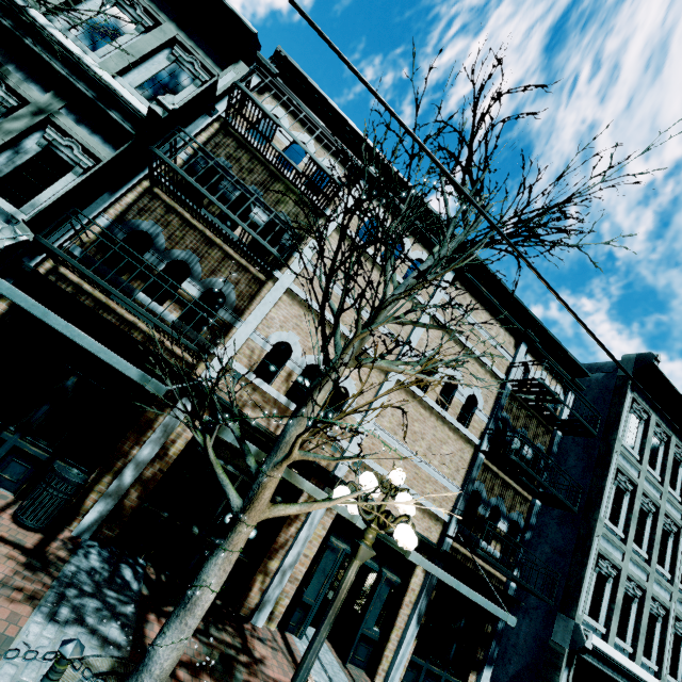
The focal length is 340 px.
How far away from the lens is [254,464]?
14.4 feet

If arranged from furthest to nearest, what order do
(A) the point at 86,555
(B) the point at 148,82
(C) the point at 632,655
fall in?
(C) the point at 632,655
(B) the point at 148,82
(A) the point at 86,555

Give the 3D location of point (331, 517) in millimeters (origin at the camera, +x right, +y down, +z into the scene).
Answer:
(-226, 4392, 8492)

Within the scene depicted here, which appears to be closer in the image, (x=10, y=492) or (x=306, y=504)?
(x=306, y=504)

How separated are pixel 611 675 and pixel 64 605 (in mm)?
14681

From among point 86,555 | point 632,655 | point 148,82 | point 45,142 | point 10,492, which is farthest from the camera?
point 632,655

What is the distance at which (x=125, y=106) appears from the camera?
23.9 feet

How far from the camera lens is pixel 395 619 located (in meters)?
8.81

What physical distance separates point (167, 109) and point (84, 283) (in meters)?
4.06

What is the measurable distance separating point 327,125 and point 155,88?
4.57 m

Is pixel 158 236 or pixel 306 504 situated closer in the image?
pixel 306 504

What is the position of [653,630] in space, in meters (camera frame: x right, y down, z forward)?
(10.91, 10.10, 11.90)

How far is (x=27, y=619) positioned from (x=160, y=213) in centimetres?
731

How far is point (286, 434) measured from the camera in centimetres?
441

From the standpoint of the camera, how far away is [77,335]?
4.40 meters

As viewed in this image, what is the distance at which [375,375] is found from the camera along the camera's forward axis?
9656 mm

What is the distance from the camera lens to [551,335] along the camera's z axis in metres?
12.7

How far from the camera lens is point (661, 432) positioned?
1386 cm

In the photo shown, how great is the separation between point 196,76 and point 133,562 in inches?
436

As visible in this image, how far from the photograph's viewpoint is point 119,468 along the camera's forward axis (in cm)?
679

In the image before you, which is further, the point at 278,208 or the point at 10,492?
the point at 278,208

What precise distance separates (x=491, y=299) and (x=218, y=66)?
1062cm

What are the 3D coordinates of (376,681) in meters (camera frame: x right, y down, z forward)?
(0.87, 8.34, 8.35)
